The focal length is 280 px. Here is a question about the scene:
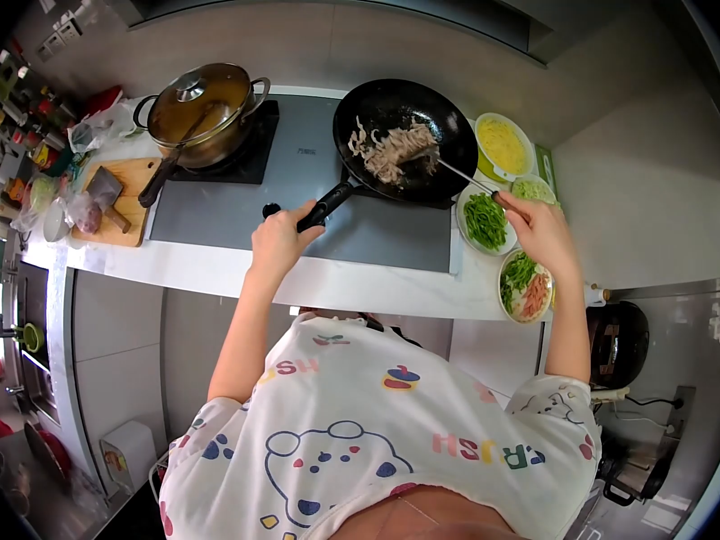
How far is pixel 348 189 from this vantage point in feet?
1.584

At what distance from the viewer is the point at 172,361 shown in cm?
133.7

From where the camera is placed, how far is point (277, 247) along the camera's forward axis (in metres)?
0.376

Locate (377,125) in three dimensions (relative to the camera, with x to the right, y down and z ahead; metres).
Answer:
(0.040, -0.342, 0.592)

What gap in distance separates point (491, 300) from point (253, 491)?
67.6 cm

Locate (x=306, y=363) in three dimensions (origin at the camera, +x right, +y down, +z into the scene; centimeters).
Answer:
(-6.1, 10.8, 30.4)

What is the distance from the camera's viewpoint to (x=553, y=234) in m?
0.292

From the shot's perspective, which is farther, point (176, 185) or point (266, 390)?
point (176, 185)

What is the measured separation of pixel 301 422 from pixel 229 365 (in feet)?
0.606

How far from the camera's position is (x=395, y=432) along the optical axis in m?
0.220

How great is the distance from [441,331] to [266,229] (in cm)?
150.9

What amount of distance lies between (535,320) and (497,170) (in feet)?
1.416

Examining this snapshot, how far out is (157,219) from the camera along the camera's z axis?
22.20 inches

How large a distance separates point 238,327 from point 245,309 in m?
0.029

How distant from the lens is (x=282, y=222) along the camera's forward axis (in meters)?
0.387

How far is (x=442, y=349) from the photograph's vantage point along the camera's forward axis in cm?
147.6

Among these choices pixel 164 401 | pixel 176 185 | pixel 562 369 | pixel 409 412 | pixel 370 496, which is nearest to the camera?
pixel 370 496

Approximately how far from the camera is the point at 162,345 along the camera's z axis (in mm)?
1256

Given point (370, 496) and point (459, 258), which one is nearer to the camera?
point (370, 496)

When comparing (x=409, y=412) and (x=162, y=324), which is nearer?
(x=409, y=412)

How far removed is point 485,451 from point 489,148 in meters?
0.733

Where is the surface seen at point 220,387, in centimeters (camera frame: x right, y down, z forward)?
(-20.4, 17.1, 34.2)

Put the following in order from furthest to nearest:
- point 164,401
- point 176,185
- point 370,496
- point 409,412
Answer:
point 164,401 → point 176,185 → point 409,412 → point 370,496
